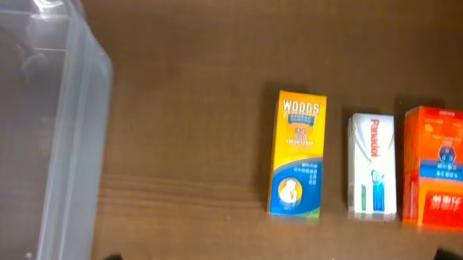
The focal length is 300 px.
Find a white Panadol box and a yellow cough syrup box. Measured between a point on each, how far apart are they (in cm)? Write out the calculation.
White Panadol box: pixel (370, 128), depth ≈ 36.5 cm
Yellow cough syrup box: pixel (300, 122), depth ≈ 33.9 cm
Offset across the image ≈ 9.1 cm
Depth offset = 36.5 − 33.9 = 2.6 cm
Straight-line distance = √(offset across the image² + depth offset²) = √(9.1² + 2.6²) = 9.5 cm
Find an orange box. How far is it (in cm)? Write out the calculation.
Position in the image: (437, 126)
Edge pixels: (438, 108), (438, 228)
Apparent span = 228 − 108 = 120 px
Actual span ≈ 14.5 cm
Depth = focal length × actual span ÷ apparent span = 300 × 14.5 ÷ 120 = 36.2 cm
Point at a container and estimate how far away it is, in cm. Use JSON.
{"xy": [45, 63], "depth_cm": 36.7}
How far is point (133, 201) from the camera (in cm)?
35.1
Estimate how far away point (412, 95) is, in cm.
40.3
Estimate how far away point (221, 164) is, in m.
0.366
